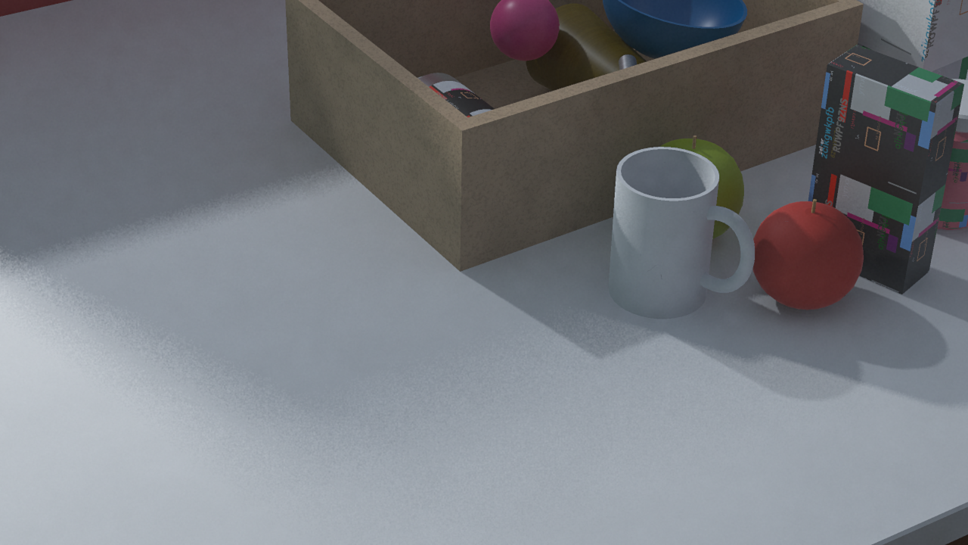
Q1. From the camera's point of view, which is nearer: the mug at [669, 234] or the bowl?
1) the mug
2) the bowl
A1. 1

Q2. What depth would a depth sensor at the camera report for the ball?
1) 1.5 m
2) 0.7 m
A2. 1

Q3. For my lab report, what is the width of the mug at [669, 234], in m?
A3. 0.1 m.

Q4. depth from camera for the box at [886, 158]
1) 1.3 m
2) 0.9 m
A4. 1

